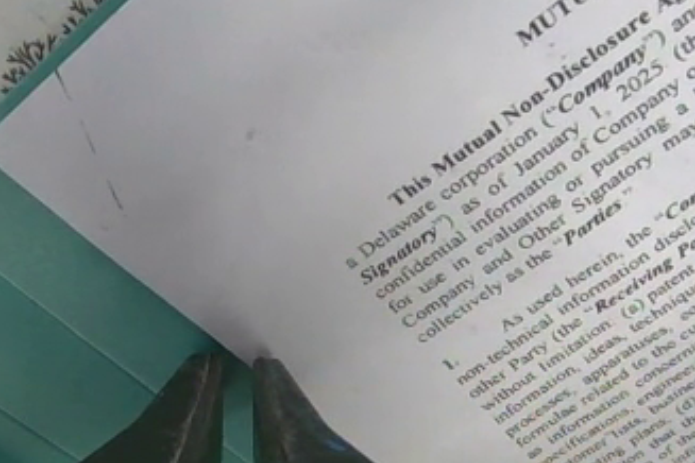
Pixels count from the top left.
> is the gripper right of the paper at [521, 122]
No
